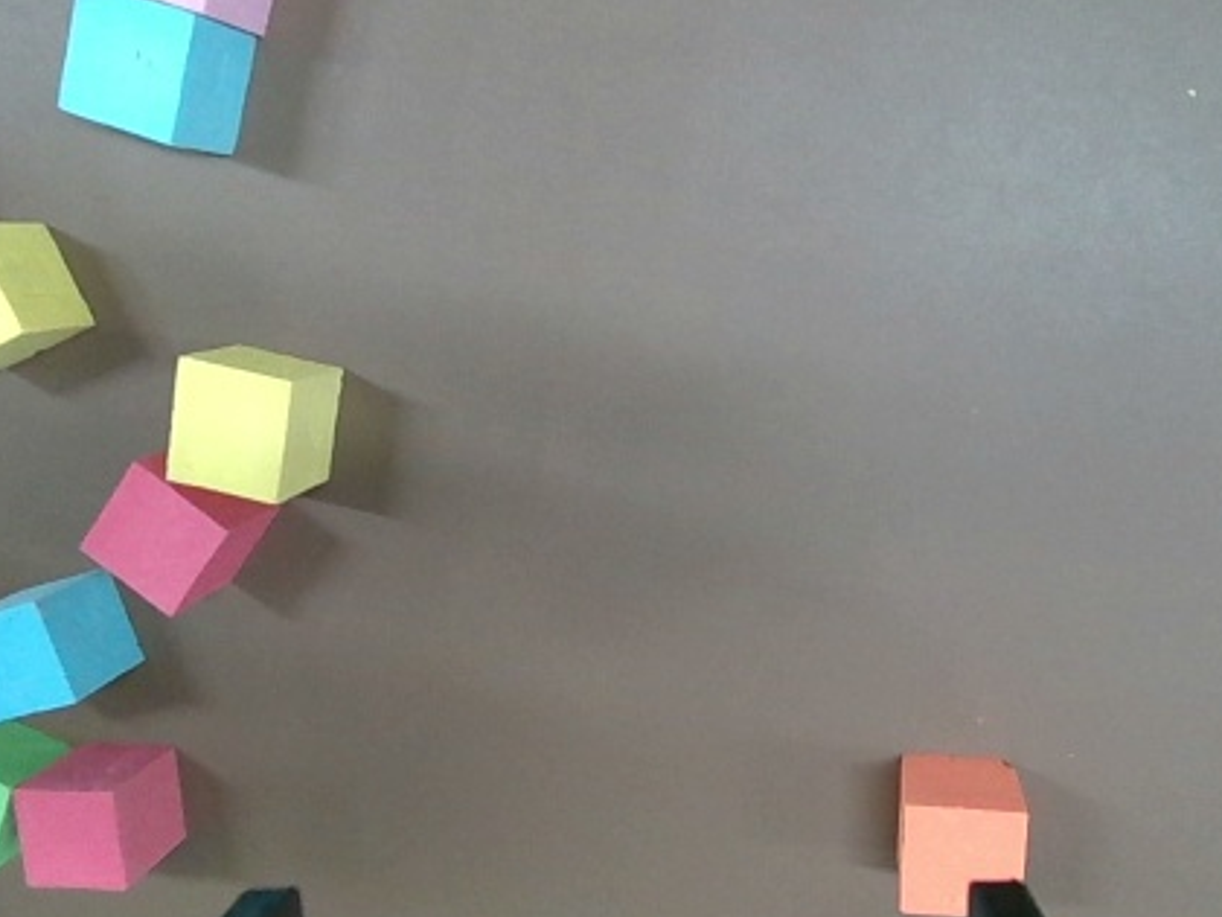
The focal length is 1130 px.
Let's figure out how wide the yellow block seen at <251, 411> is.
about 7.6 centimetres
Estimate how far from the lens the yellow block seen at <251, 411> is.
about 54.6 centimetres
Depth estimate for the light blue block seen at <161, 74>, please.
about 51.7 centimetres
